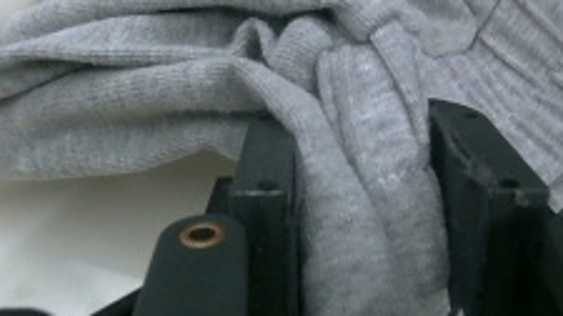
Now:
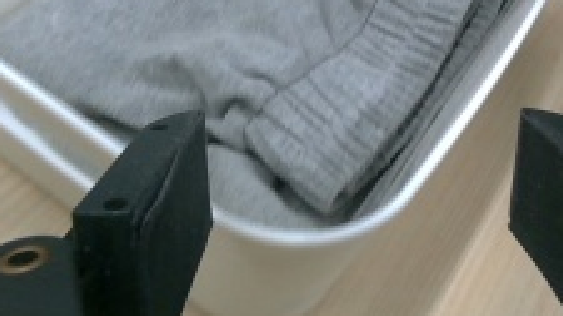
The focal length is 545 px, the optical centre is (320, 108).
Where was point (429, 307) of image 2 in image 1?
out of view
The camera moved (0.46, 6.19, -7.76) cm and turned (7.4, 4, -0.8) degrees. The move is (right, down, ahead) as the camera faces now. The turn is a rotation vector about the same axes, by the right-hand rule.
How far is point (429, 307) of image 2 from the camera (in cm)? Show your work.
Match in image 1: out of view, so can't triangulate
Depth ≈ 21.4 cm
